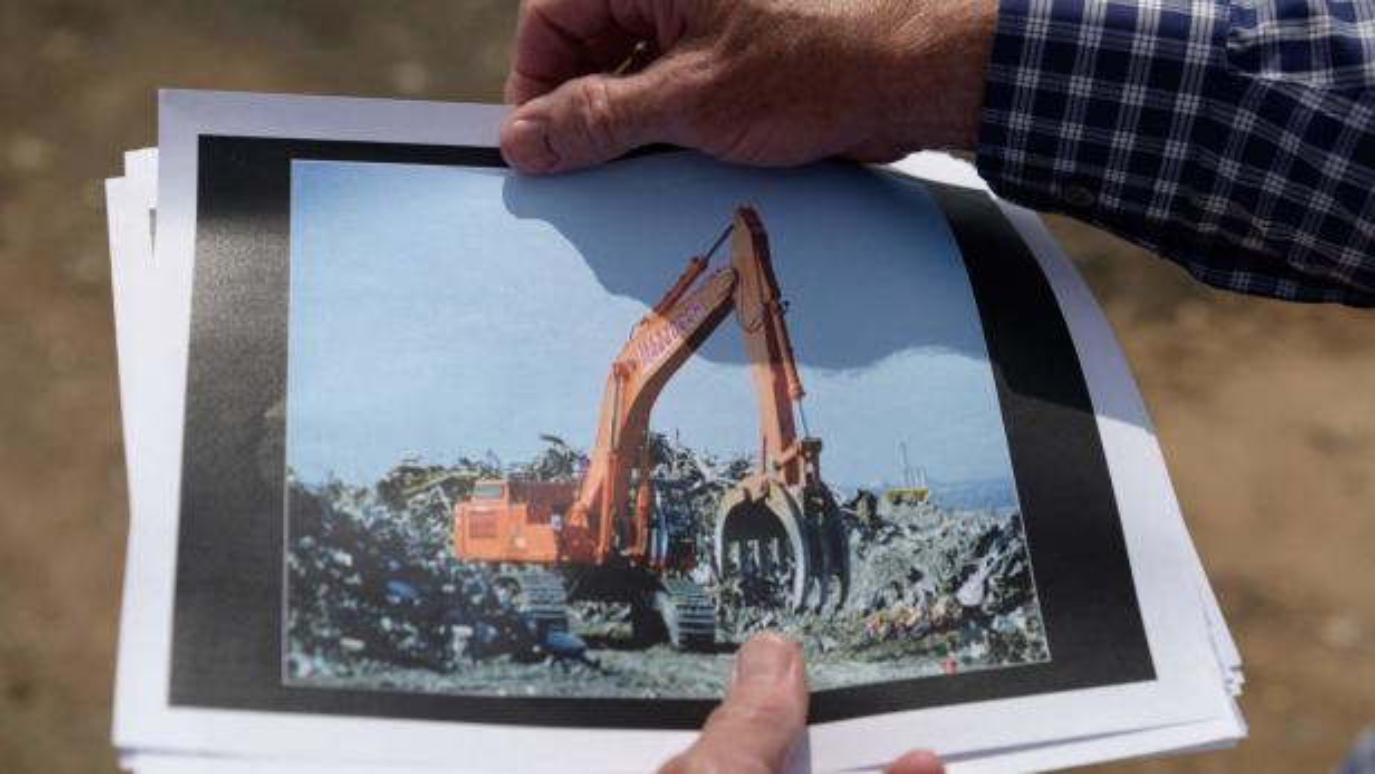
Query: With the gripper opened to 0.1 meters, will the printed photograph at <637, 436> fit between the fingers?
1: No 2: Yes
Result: 1: No
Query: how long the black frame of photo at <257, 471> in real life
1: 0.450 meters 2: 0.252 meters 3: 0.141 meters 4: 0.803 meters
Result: 2: 0.252 meters
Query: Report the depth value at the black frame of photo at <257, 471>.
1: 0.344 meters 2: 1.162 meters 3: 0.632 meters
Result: 3: 0.632 meters
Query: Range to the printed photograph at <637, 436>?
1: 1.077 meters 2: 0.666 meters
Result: 2: 0.666 meters
